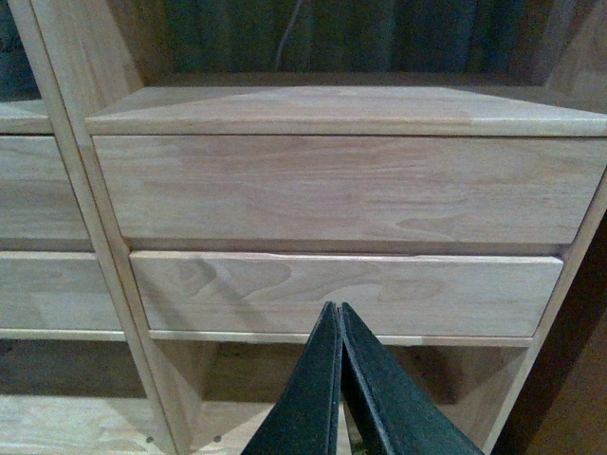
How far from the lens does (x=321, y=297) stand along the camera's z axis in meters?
0.514

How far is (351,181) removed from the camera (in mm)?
420

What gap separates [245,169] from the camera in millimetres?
416

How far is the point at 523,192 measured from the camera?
42.2 centimetres

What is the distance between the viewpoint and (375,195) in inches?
16.88

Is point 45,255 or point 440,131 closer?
point 440,131

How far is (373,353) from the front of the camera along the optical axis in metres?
0.077

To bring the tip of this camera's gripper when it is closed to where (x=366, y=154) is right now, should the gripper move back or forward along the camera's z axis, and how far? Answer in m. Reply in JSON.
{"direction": "forward", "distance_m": 0.302}

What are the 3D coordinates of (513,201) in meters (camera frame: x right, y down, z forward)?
(0.239, -0.035, 0.427)

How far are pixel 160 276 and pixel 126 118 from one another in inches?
8.31

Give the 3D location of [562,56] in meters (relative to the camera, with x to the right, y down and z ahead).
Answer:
(0.332, -0.225, 0.480)

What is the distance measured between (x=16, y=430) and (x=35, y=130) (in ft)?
2.519

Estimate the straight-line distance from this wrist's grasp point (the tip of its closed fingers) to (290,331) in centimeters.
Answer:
46.9

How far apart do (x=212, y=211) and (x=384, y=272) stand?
22.9 cm

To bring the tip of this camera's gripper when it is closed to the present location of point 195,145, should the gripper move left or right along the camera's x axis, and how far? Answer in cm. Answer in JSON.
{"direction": "left", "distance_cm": 12.3}

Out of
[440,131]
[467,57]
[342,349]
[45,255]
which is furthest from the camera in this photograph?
[467,57]

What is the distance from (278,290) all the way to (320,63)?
19.00 inches

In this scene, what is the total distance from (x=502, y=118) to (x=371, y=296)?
26.4cm

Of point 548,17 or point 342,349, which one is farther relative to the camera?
point 548,17

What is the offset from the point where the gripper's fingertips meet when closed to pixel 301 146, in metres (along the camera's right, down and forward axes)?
(-0.011, -0.113, 0.299)

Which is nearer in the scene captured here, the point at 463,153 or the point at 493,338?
the point at 463,153

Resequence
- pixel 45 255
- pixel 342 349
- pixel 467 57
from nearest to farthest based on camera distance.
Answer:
pixel 342 349 → pixel 45 255 → pixel 467 57

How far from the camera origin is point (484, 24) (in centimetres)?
70.0

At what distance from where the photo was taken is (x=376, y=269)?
0.485 m

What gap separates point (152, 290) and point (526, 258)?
1.635ft

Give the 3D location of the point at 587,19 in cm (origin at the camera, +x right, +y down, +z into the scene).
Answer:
(33.1, -24.8, 43.7)

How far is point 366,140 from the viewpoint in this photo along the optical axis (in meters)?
0.394
